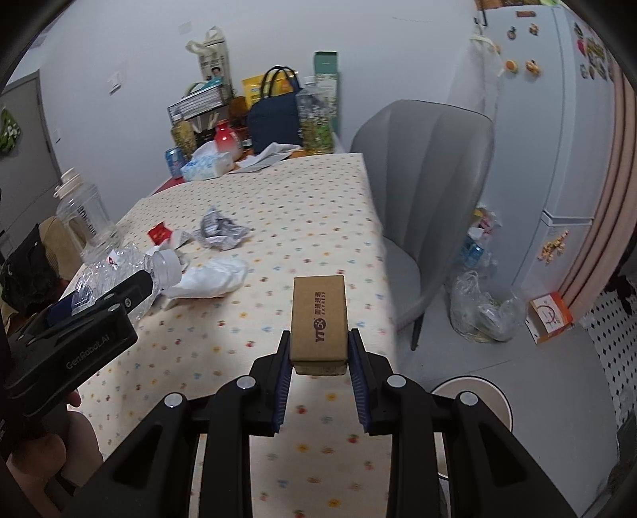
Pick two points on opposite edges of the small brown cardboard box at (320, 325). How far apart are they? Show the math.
Real size ~ 2.6 cm
Opposite edges: (291, 325), (347, 325)
Size in pixels = 347 - 291 = 56 px
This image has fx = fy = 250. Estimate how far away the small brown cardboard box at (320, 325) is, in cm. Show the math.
Depth = focal length * real size / size in pixels = 250 * 2.6 / 56 = 11.6 cm
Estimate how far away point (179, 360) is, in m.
0.21
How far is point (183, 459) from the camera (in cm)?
4.6
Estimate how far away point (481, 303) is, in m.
0.83
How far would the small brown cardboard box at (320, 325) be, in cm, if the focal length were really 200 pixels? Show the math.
Depth = focal length * real size / size in pixels = 200 * 2.6 / 56 = 9.3 cm
